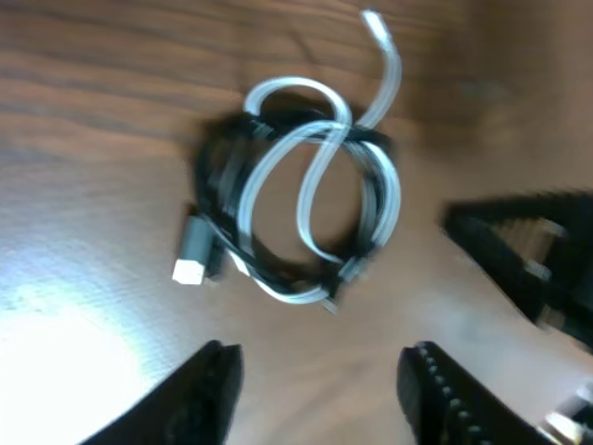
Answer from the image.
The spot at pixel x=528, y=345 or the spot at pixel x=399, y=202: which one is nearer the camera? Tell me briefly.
Should be the spot at pixel x=399, y=202.

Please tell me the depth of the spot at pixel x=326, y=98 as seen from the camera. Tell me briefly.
Roughly 25.4 cm from the viewpoint.

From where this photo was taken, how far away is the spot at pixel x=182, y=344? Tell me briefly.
24.5 cm, roughly.

